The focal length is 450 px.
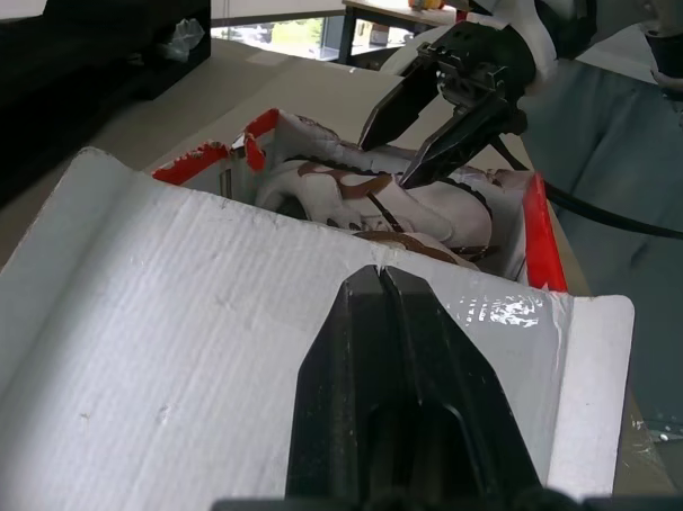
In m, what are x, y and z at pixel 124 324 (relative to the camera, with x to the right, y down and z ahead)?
(-0.076, 0.024, 0.155)

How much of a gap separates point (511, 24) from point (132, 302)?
236mm

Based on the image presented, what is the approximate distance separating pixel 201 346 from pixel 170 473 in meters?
0.040

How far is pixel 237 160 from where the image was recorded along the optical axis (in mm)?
243

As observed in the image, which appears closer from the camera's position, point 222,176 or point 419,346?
point 419,346

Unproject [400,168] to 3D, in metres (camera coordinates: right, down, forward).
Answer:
(0.037, -0.055, 0.282)

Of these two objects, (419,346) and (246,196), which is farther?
(246,196)

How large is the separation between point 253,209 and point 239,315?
44mm

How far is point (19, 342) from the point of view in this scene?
5.82 inches

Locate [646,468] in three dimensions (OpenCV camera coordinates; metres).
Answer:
(0.138, 0.097, 0.198)

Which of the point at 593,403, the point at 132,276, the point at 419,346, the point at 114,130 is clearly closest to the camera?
the point at 419,346

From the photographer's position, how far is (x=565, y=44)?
0.819 feet

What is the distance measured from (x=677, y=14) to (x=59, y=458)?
0.365 m

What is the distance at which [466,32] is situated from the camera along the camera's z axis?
0.252 meters

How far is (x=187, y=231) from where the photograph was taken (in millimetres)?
172

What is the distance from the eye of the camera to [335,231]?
0.172 m

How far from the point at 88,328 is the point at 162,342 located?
2.8cm

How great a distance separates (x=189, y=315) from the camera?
157 millimetres

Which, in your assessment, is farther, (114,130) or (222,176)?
(114,130)

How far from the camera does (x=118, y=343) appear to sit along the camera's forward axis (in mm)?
152

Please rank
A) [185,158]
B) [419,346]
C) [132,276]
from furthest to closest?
[185,158], [132,276], [419,346]

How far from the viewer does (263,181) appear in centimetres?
26.9

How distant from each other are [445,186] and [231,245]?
0.141 metres
